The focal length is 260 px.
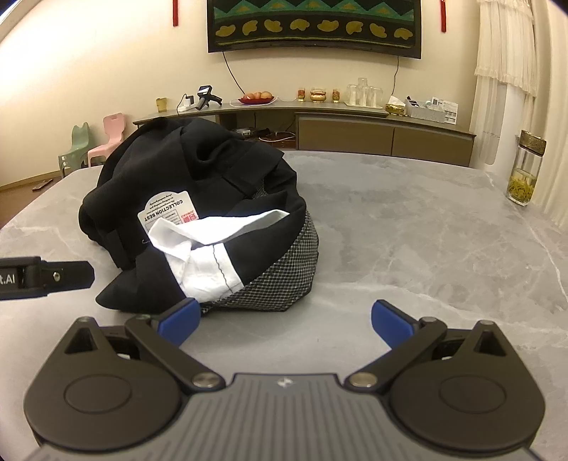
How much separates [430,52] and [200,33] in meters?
1.715

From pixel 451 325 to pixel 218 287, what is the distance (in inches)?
8.37

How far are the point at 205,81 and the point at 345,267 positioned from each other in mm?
2015

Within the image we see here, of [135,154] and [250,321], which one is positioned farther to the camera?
[135,154]

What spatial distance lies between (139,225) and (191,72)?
198.5 cm

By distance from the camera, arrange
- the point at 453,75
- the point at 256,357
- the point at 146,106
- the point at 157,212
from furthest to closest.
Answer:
the point at 146,106 → the point at 453,75 → the point at 157,212 → the point at 256,357

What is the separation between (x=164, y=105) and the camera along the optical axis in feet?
5.874

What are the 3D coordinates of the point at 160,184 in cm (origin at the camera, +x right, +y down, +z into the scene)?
(-13.0, -6.4, 25.0)

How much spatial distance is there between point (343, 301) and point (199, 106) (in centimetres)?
177.1

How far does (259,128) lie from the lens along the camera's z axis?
178.1 centimetres

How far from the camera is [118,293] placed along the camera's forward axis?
0.655 ft

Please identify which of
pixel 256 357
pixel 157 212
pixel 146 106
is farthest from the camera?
pixel 146 106

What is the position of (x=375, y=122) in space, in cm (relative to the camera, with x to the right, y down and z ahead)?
(54.7, -74.9, 142.7)

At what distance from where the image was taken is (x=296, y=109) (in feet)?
4.847

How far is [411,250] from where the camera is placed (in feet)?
0.977

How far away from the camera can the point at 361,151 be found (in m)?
1.545

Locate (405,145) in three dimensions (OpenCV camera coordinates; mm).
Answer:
(760, -634, 1475)

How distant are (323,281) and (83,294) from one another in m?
0.272

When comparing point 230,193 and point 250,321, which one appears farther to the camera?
point 230,193

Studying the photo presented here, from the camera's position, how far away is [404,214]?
0.366 meters

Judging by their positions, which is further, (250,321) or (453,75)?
(453,75)

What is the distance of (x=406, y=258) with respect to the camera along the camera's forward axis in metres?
0.285

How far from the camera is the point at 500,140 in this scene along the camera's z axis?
49.11 inches
